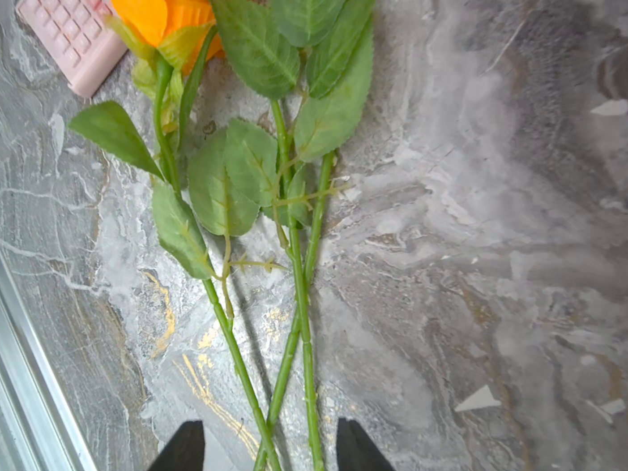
1. To point directly at the pink calculator at (x=85, y=47), which way does the arm need to shift in the wrist camera view, upward or downward?
up
2. Which way is the green stem at (x=282, y=381) from the fingertips, left or right, and how far?
0.4 centimetres right
3. how far sideways is the pink calculator at (x=85, y=47) from the tool tip
11.8 centimetres left
4. Forward gap along the approach axis between gripper tips and the green stem at (x=282, y=381)?
5.7 centimetres
